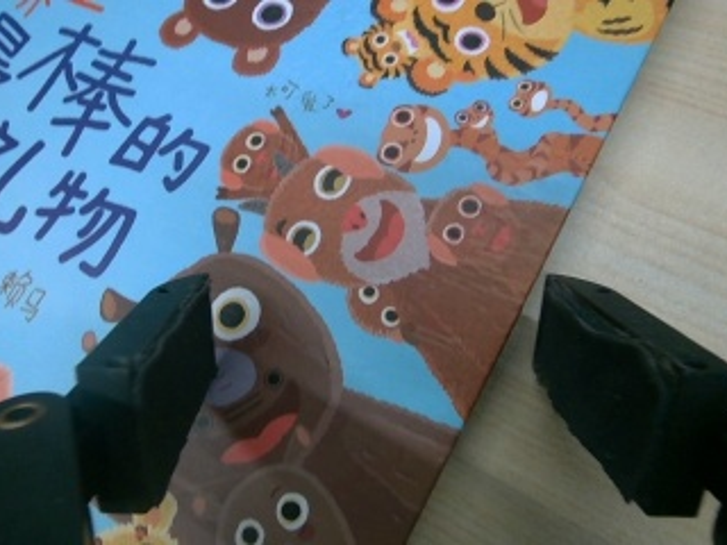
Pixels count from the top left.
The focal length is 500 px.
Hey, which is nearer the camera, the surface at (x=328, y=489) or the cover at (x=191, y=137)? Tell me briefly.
It's the surface at (x=328, y=489).

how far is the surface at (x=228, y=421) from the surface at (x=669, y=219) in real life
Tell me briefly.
It comes to 4.3 inches.

